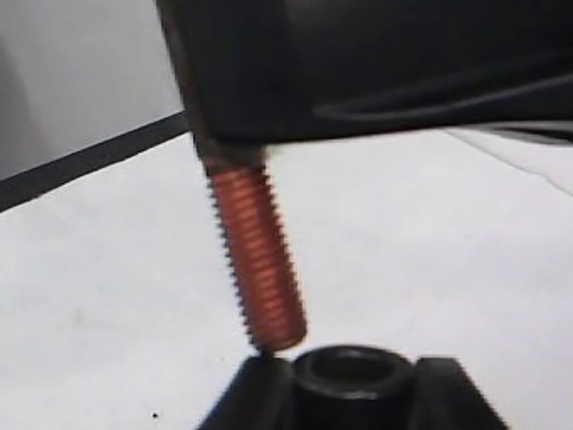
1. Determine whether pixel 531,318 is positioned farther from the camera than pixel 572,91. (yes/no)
Yes
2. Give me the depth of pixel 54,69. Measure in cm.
128.9 cm
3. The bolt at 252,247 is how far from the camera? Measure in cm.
12.2 cm
